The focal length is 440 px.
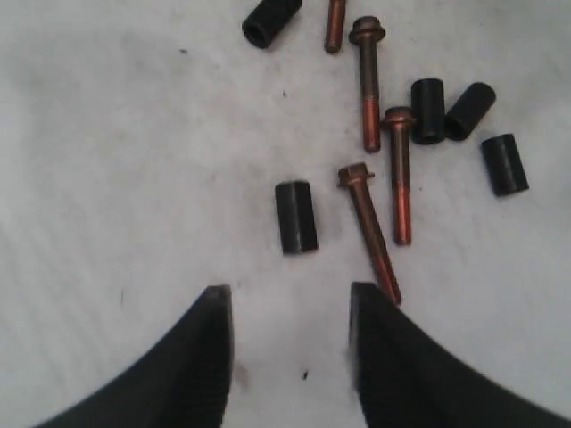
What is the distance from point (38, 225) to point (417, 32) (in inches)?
9.82

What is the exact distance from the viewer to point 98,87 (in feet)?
0.706

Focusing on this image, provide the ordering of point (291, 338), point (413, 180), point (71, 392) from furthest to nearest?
point (413, 180), point (291, 338), point (71, 392)

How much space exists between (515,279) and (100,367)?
8.97 inches

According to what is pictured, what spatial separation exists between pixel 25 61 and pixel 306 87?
14.1 cm

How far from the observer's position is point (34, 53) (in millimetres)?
210

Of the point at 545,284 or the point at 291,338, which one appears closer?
the point at 291,338

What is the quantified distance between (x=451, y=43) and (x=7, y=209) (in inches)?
10.94

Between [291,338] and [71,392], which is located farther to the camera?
[291,338]

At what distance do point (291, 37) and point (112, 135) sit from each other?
0.117 metres

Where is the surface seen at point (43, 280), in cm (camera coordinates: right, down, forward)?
(-10.2, 3.6, 18.6)

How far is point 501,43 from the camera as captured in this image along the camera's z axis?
1.034 feet

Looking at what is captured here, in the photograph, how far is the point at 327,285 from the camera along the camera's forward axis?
0.226m

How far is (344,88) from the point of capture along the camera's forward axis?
262mm

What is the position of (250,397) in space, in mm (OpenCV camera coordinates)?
(-16, 91, 200)

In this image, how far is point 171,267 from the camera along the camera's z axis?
0.204 meters

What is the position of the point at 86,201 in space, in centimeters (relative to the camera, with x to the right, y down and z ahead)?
(-9.0, 0.3, 20.0)

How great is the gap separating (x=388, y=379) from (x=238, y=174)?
0.156 meters

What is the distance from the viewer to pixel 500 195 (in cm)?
27.6

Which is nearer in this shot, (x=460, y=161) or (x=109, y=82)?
(x=109, y=82)

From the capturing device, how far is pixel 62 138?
8.02 inches

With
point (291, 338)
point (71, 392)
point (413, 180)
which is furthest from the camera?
point (413, 180)

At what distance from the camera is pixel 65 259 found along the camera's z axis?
0.191m
